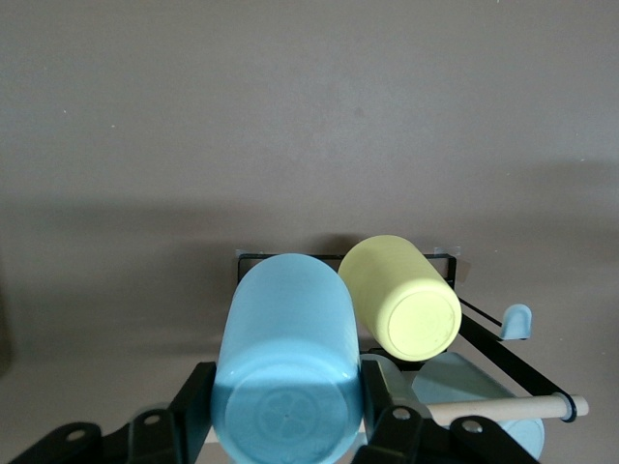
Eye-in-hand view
Operator: How far away does the yellow cup located at <401, 298> sit from the point where this was shot (mm)?
Robot: 230 mm.
Operator: What's the depth to the light blue cup located at <287, 367> (mm)?
Robot: 128 mm.
Operator: What's the camera depth reading for the spot at <433, 78> (mm)?
Robot: 372 mm.
Operator: Which is the far one, the spot at <51, 441> or the spot at <545, 79>?
Robot: The spot at <545, 79>.
Operator: how much farther is the spot at <182, 49> compared to the spot at <142, 429>
Answer in mm.
Robot: 221 mm.
Operator: Depth estimate for the spot at <328, 279>, please. Answer in mm.
Robot: 192 mm.
